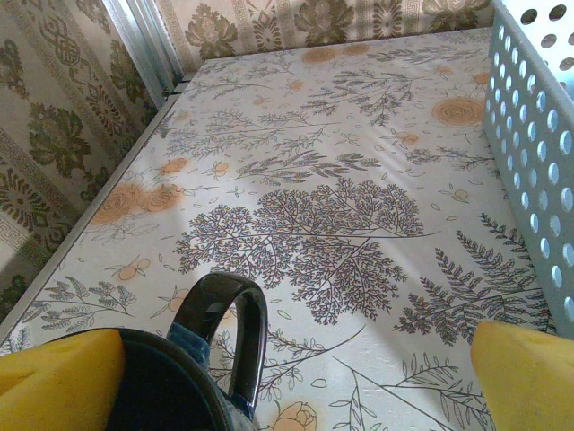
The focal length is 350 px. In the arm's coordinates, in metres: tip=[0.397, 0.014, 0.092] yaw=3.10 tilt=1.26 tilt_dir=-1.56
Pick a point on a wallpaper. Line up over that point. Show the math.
Wallpaper: at (76, 103)
Going straight down, the gripper lands at: (326, 425)
Error right in the picture ≈ -0.225 m
Error up in the picture ≈ 0.286 m
Picture right, in the arm's axes = (cos(yaw), sin(yaw)) = (cos(3.10), sin(3.10)) = (-0.999, 0.042)
Picture up, in the arm's axes = (-sin(yaw), cos(yaw)) = (-0.042, -0.999)
Move = error right × picture right + error up × picture up = -0.225 × (-0.999, 0.042) + 0.286 × (-0.042, -0.999) = (0.213, -0.295) m
Target = tip + move = (0.397, 0.014) + (0.213, -0.295) = (0.610, -0.281) m
Length of the move = √(0.213² + (-0.295)²) = 0.364 m
Lined up before the move (within 0.02 m)? 0.364 ≥ 0.02, so no
